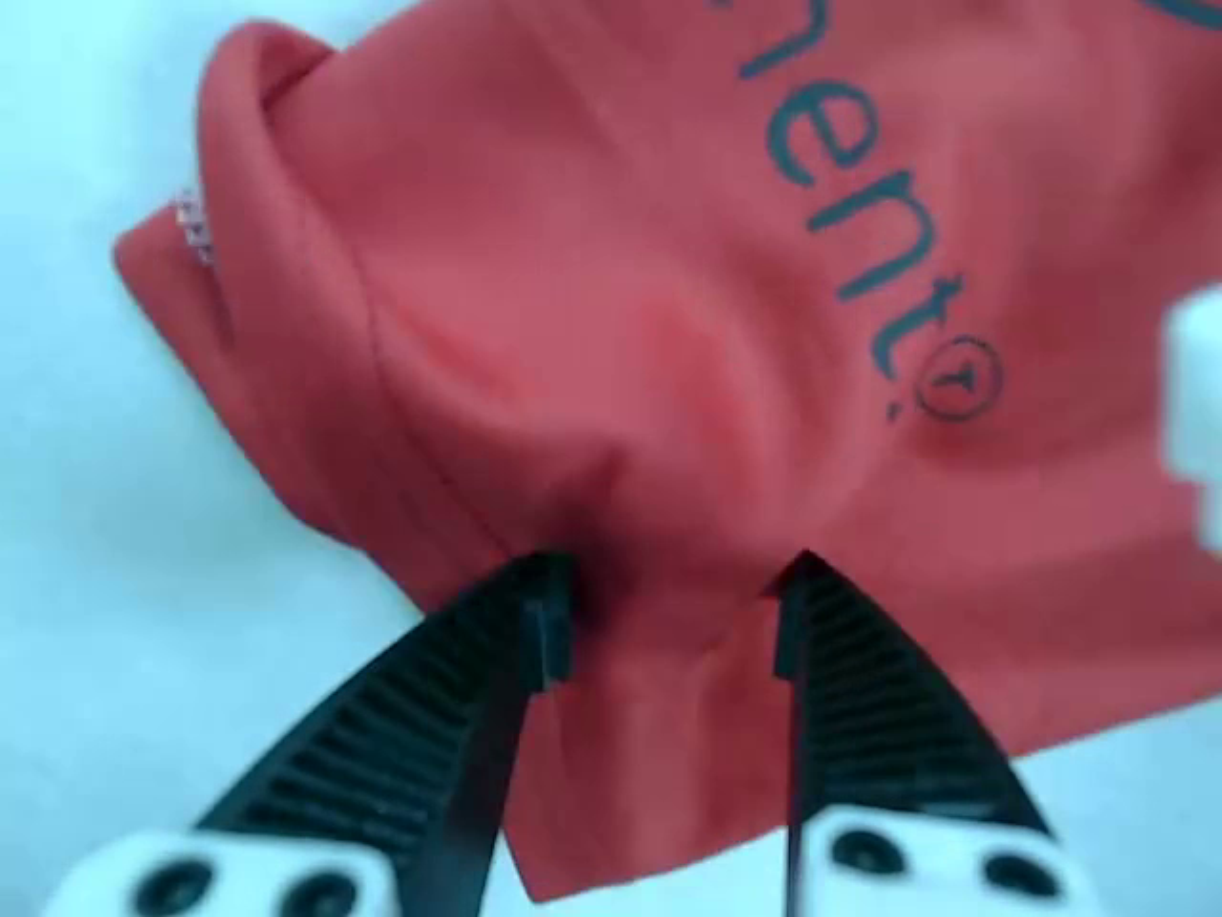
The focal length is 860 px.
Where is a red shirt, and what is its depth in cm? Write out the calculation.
Position in the image: (632, 287)
Opposite edges: (245, 450), (1161, 450)
Size in pixels = 1161 − 245 = 916 px
Physical size ≈ 13.7 cm
Depth = focal length × physical size / size in pixels = 860 × 13.7 / 916 = 12.9 cm
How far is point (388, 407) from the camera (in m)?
0.118
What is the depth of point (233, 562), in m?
0.136
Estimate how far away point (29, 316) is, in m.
0.120
